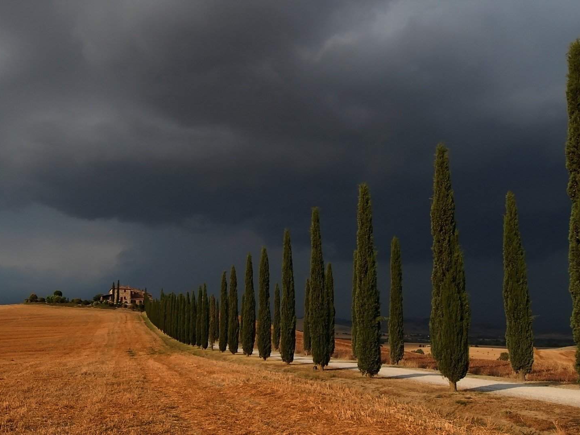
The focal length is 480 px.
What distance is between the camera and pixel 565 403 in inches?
572

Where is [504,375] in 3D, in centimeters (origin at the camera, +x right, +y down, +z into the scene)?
(1165, 863, 2603)

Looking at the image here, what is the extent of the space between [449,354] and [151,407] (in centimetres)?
1070

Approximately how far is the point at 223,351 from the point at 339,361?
48.2ft

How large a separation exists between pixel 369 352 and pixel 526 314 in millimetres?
8179

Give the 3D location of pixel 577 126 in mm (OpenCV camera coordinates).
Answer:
(8595, -2711, 14261)

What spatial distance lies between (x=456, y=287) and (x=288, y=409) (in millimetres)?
8547

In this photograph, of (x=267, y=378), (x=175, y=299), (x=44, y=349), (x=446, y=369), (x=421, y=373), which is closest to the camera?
(x=446, y=369)

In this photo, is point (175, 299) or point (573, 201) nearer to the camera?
point (573, 201)

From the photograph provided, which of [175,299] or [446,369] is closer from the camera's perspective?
[446,369]

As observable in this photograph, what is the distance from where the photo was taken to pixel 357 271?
84.7 feet

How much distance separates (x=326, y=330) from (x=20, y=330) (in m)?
62.0

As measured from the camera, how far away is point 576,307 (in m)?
13.6

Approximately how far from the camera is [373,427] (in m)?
11.2

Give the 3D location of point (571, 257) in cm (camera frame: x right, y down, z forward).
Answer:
(823, 119, 1393)

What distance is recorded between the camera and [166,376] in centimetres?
2456

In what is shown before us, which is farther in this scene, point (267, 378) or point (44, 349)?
point (44, 349)

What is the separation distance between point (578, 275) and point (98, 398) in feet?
53.5

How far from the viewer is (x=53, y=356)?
42899mm

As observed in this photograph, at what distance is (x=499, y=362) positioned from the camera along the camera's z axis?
122ft

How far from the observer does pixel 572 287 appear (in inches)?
545

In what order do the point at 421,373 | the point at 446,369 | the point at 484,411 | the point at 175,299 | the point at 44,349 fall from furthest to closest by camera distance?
the point at 175,299
the point at 44,349
the point at 421,373
the point at 446,369
the point at 484,411

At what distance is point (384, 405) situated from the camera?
13786 mm
